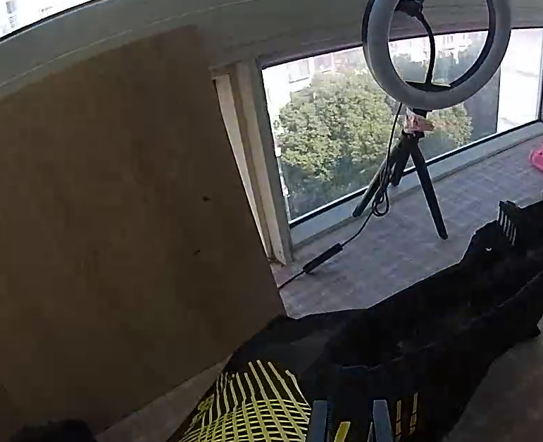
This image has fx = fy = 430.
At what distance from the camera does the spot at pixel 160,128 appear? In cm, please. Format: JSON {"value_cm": 44.3}
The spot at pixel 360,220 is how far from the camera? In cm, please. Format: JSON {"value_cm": 76.7}
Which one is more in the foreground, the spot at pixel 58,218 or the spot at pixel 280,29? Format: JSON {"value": "spot at pixel 58,218"}
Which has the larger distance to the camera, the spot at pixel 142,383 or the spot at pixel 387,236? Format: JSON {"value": "spot at pixel 387,236"}
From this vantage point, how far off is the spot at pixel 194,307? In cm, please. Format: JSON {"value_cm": 50.9}
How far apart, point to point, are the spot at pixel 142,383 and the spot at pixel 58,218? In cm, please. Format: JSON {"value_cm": 21.7}
